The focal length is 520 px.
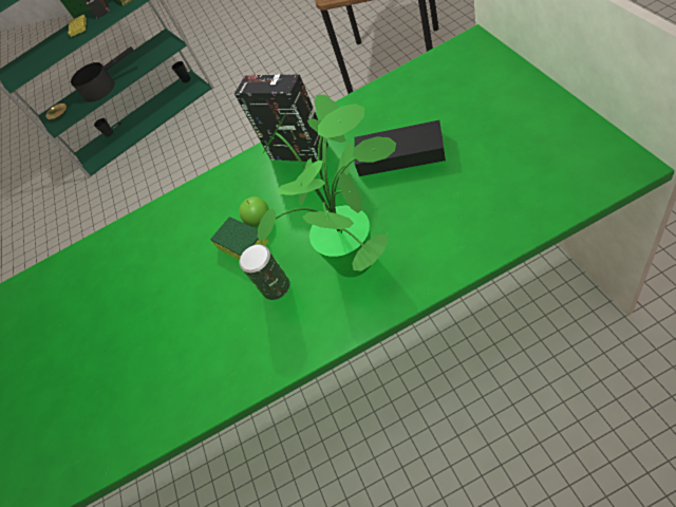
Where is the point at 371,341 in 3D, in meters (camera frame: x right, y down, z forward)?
(0.064, 0.170, 1.005)

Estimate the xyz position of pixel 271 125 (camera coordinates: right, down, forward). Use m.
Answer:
(-0.158, -0.306, 1.243)

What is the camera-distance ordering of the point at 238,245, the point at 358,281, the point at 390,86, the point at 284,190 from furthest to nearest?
the point at 390,86
the point at 238,245
the point at 358,281
the point at 284,190

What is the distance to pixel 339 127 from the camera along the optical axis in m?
0.79

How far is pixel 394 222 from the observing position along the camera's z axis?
1.14m

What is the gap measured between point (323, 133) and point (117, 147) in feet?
7.26

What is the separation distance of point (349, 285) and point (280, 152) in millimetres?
439

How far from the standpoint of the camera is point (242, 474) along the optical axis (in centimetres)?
155.6

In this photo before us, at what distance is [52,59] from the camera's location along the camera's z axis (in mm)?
2244

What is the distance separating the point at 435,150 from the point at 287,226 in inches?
14.96

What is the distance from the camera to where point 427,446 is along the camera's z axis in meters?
1.45

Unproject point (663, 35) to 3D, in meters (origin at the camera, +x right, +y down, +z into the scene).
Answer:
(0.550, -0.368, 0.878)

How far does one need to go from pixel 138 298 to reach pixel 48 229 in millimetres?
1551

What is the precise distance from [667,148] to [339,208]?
64.5cm

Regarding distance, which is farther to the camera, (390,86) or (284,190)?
(390,86)

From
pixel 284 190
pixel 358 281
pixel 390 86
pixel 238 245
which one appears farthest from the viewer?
pixel 390 86

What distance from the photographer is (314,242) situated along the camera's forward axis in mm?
1027

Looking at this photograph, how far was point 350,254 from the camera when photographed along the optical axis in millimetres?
995

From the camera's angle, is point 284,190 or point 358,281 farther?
point 358,281

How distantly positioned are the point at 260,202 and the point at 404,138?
1.197 ft

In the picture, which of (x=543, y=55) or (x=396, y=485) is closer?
(x=543, y=55)

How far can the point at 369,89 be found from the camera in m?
1.41

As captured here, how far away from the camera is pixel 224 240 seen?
1197mm
